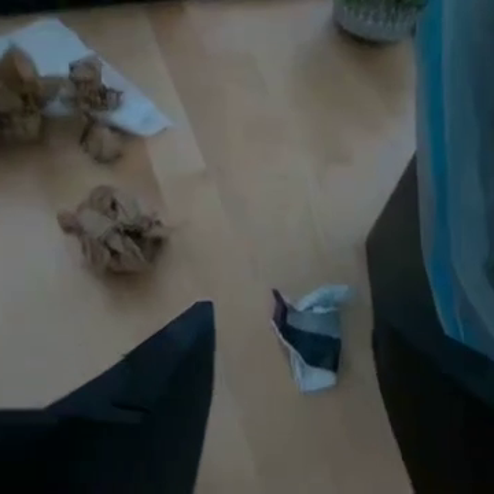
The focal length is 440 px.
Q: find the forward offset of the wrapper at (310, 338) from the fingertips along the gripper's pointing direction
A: 17.4 centimetres in the pointing direction.
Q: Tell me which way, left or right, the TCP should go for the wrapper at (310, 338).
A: Hmm, right.
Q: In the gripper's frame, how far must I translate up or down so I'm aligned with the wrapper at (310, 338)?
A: The gripper should go 11.7 centimetres down.
